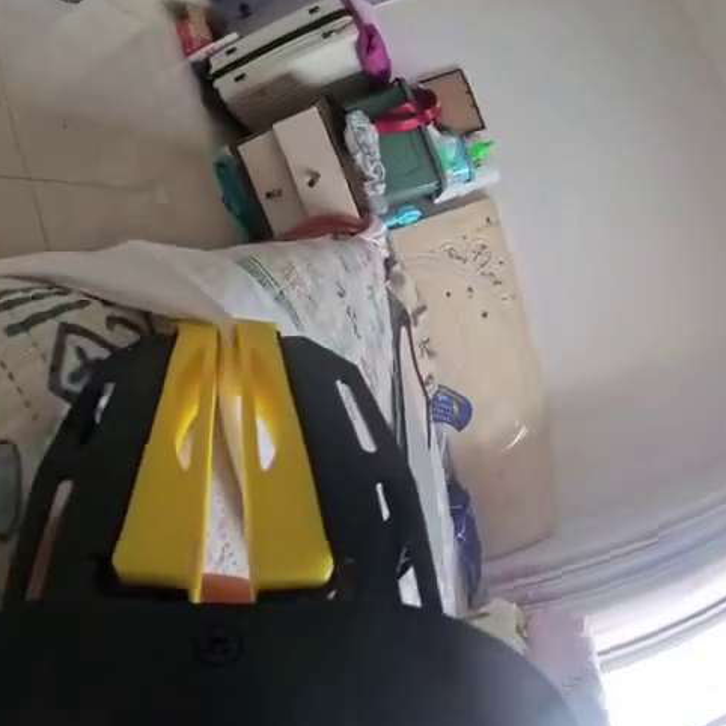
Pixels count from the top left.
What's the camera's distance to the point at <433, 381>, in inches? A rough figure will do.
89 inches.
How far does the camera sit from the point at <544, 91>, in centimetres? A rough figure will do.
199 centimetres.
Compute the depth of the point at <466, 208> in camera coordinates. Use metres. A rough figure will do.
2.28 metres.
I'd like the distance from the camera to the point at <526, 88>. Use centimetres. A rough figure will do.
199 centimetres.
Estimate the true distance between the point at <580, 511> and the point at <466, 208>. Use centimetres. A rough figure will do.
229 centimetres.
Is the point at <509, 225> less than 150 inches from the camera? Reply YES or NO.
YES.
